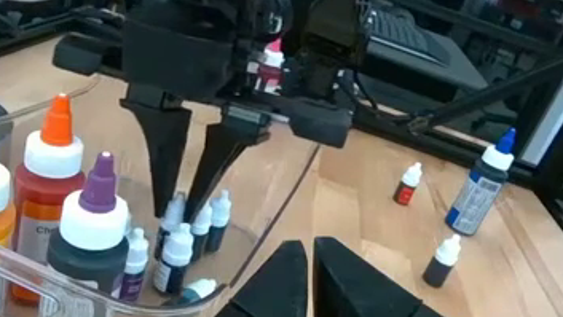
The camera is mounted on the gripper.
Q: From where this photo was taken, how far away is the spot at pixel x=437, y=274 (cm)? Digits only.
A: 44.9
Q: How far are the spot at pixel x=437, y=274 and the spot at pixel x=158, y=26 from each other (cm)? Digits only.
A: 32.7
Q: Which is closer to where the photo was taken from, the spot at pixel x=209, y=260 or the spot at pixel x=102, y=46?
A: spot at pixel x=102, y=46
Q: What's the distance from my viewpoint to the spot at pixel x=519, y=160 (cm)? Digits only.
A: 81.0
